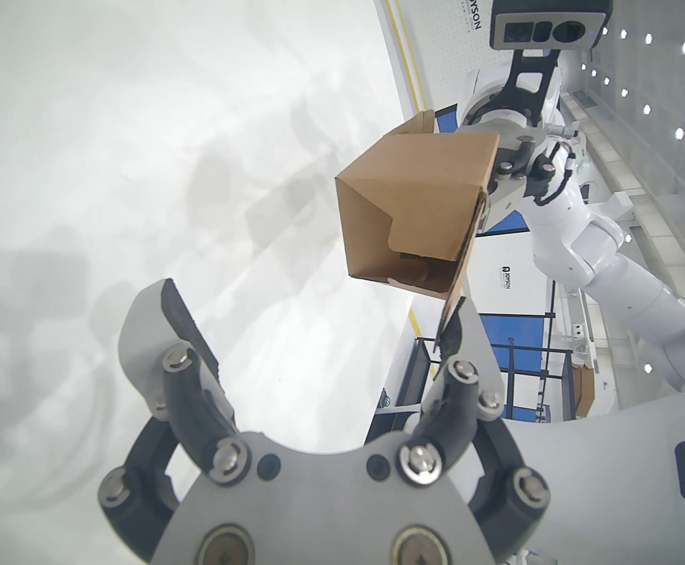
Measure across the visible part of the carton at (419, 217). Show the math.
Physical size ≈ 8.1 cm
Endpoints: (337, 195), (475, 233)
Apparent size = √((475 - 337)² + (233 - 195)²) = 143 px
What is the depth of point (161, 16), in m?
0.162
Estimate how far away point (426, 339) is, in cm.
236.9
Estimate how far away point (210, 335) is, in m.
0.199
